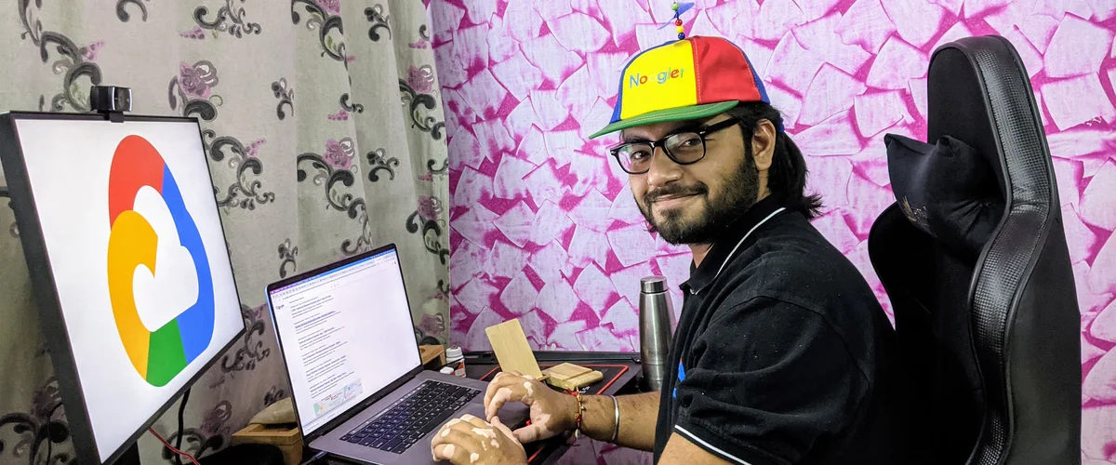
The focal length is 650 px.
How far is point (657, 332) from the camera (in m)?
1.547
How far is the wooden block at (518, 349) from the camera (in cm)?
150.9
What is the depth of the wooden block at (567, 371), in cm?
150.5
